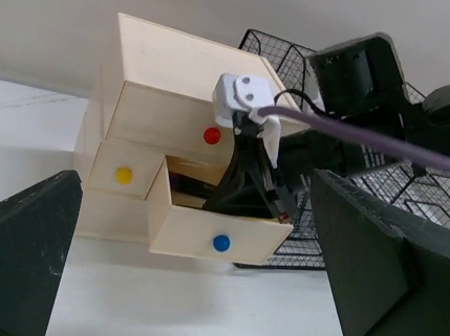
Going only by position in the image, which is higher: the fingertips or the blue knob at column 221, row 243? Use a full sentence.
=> The fingertips are higher in the image.
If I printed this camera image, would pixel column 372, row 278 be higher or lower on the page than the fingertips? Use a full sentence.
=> In the camera image, pixel column 372, row 278 appears lower than the fingertips.
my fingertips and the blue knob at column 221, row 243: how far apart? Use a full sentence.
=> The blue knob at column 221, row 243 lies roughly 13.0 inches from the fingertips.
